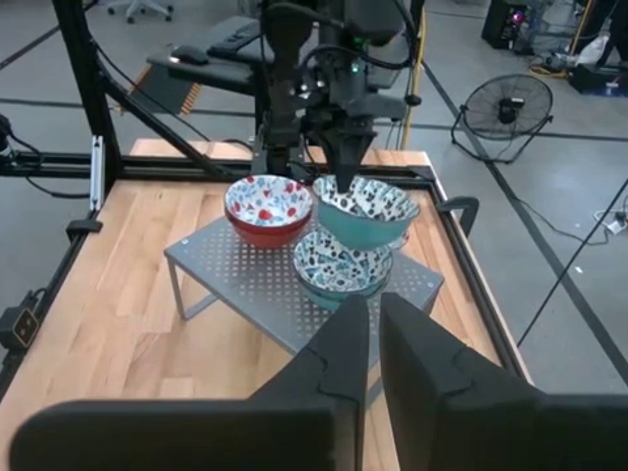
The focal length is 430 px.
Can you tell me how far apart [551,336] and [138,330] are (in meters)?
1.69

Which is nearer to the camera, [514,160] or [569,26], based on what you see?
[514,160]

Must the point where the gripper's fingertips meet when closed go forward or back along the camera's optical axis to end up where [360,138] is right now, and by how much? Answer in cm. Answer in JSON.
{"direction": "forward", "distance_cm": 38.3}

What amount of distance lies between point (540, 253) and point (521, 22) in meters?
3.58

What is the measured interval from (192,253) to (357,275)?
24.3 cm

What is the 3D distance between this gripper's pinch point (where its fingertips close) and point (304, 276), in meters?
0.38

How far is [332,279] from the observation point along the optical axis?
469 mm

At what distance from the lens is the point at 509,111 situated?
8.770 ft

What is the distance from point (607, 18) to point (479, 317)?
4.83m

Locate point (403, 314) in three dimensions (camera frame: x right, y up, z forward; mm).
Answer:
(19, -17, 90)

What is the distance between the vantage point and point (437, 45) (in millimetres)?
4563

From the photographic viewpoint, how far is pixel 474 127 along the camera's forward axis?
9.215 ft

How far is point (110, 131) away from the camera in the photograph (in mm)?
873

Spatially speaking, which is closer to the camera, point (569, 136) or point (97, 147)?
point (97, 147)

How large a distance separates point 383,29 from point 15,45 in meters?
4.08

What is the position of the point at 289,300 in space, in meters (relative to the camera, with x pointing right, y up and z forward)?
(-0.029, -0.082, 0.537)

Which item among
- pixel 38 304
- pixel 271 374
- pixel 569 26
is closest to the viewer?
pixel 271 374

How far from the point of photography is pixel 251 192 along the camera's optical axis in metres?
0.59

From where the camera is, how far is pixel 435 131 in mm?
3060

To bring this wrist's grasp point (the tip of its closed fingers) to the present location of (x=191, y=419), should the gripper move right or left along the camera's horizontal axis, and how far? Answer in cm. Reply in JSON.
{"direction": "left", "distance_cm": 2.6}

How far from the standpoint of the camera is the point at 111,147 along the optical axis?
0.90 metres

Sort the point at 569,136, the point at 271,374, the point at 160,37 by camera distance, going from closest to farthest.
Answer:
the point at 271,374 < the point at 569,136 < the point at 160,37

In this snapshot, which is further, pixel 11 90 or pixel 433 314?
pixel 11 90

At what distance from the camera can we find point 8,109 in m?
2.68

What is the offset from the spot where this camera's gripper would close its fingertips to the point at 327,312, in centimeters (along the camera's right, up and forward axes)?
(0.2, -7.6, 41.7)

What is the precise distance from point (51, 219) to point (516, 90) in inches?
106.69

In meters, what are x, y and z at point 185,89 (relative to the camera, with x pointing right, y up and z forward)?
(-0.927, 1.057, 3.119)
